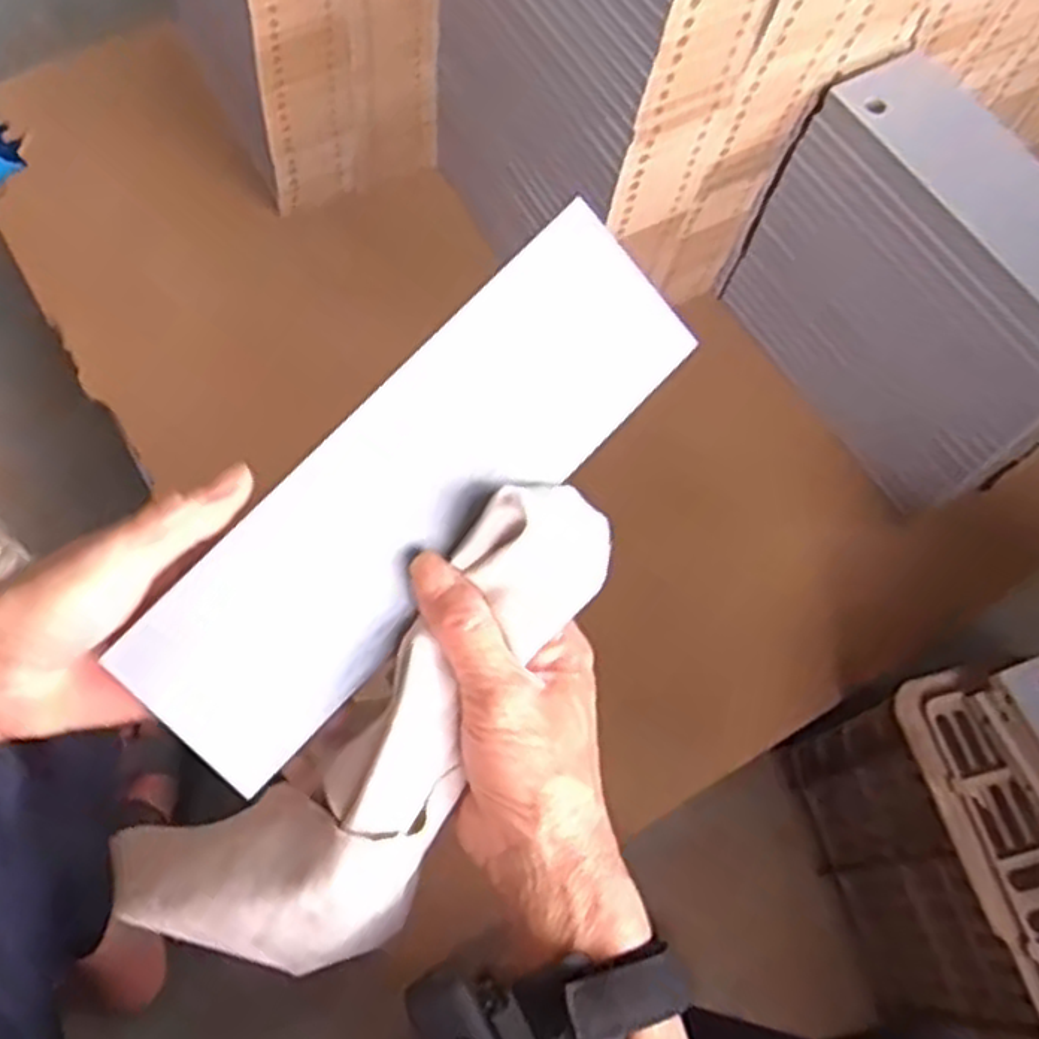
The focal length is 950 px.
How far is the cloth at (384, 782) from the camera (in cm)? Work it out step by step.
Opposite edges: (140, 930), (602, 514)
Real size ≈ 26.1 cm
Apparent size = √((602 - 140)² + (930 - 514)²) = 622 px
Depth = focal length × real size / apparent size = 950 × 26.1 / 622 = 39.9 cm
